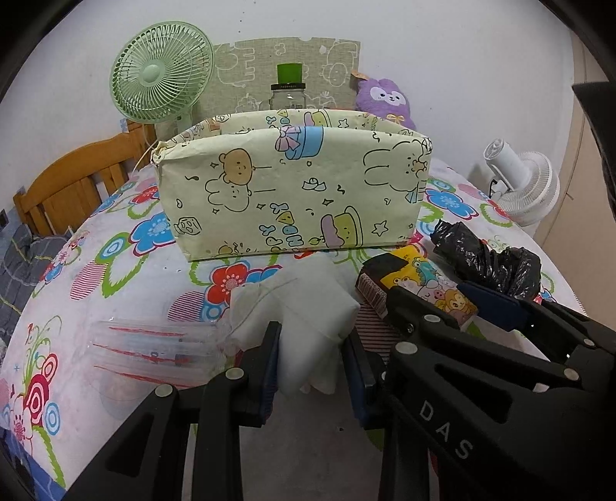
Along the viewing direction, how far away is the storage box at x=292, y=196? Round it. 15 cm
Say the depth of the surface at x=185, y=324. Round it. 14 cm
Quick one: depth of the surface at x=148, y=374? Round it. 11 cm
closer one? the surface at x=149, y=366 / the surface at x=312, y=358 the surface at x=312, y=358
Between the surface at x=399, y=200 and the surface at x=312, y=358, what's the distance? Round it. 13 cm
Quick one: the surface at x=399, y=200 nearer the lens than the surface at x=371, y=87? yes
